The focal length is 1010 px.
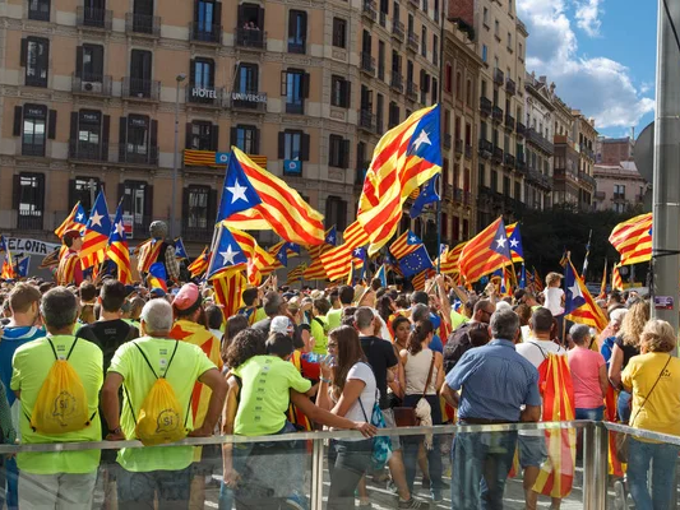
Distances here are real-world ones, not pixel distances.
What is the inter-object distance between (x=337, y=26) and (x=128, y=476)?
40955mm

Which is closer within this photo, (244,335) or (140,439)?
(140,439)

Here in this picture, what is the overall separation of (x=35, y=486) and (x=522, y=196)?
69.2 metres

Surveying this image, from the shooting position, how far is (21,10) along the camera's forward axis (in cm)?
3954

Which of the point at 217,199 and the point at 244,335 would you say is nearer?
the point at 244,335

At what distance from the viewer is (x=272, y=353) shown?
6.86 m

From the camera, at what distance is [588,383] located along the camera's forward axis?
8.71 m

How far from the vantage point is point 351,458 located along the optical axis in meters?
6.30

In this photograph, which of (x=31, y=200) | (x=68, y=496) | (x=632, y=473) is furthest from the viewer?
(x=31, y=200)

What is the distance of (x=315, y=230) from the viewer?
12490 mm

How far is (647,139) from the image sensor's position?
27.8 ft

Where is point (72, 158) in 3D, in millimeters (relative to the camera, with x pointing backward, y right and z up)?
(-40052, -10630, 3822)

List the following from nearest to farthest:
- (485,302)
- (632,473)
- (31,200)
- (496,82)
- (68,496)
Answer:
(68,496) < (632,473) < (485,302) < (31,200) < (496,82)

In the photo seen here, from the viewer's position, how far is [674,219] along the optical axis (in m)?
8.22

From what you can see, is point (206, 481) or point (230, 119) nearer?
point (206, 481)

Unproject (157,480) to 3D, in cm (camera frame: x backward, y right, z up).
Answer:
(-566, -102, -126)

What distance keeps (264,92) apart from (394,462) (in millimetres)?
37941

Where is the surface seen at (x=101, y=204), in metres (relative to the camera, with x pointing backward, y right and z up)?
(-17.57, -4.15, 0.88)

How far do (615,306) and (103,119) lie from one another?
105 feet

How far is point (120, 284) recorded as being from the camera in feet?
23.5

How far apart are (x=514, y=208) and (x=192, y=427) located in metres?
62.3

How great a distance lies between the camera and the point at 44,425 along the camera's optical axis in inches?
217

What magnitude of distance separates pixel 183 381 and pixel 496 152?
60.8 metres
